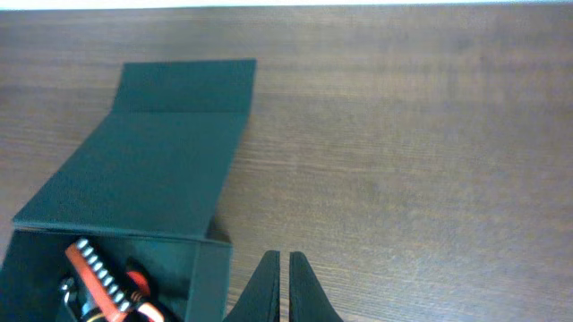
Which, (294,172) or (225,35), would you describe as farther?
(225,35)

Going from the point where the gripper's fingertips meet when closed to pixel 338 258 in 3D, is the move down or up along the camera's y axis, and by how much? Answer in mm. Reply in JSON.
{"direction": "down", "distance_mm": 68}

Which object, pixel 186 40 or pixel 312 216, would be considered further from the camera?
pixel 186 40

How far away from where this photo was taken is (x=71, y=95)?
1.405ft

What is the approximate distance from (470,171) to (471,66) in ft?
0.44

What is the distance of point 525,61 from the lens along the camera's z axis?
341 mm

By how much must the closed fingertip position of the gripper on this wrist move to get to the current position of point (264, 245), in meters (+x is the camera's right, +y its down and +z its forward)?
(-0.021, 0.059, 0.225)

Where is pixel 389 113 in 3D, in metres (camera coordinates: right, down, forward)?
(0.127, -0.056, 0.346)

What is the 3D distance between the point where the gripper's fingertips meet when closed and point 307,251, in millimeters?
227

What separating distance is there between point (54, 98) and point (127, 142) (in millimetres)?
187

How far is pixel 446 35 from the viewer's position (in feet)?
1.21

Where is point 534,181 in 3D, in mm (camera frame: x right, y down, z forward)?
(261, 22, 300)

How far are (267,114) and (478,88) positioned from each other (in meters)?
0.25

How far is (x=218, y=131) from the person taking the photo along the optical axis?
355 mm

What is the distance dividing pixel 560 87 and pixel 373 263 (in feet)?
0.96

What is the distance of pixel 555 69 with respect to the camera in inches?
13.13

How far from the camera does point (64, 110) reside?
0.42 meters

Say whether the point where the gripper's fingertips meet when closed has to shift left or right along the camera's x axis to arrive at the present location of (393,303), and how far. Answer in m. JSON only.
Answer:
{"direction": "right", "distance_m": 0.108}

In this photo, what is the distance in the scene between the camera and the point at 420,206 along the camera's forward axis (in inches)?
12.16

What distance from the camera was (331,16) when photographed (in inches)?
15.80

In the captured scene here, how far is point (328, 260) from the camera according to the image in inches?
12.02

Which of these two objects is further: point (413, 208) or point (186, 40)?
point (186, 40)

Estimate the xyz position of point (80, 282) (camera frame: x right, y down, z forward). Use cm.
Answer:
(-23.6, 14.1, 33.2)

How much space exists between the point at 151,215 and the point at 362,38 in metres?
0.33

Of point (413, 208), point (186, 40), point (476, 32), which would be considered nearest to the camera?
point (413, 208)

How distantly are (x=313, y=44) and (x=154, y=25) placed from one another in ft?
0.82

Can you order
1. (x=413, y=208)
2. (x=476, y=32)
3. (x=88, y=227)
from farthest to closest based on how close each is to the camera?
1. (x=476, y=32)
2. (x=413, y=208)
3. (x=88, y=227)
